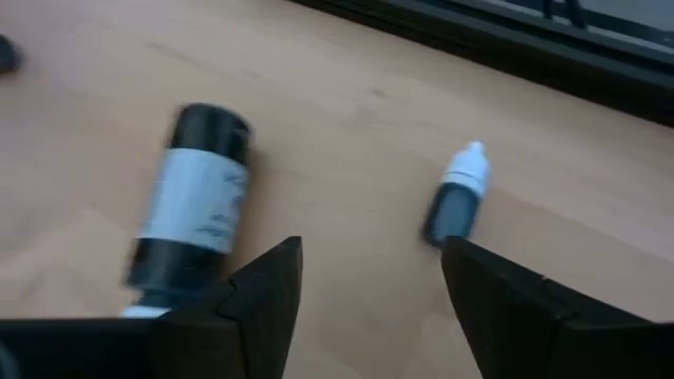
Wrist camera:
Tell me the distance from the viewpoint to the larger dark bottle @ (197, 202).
13.2cm.

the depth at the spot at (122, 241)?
16.2cm.

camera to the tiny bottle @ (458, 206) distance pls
13.6cm.

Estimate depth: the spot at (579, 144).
15.7cm.

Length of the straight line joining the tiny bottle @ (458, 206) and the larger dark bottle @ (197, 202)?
10.3cm.

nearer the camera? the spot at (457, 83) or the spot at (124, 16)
The spot at (457, 83).

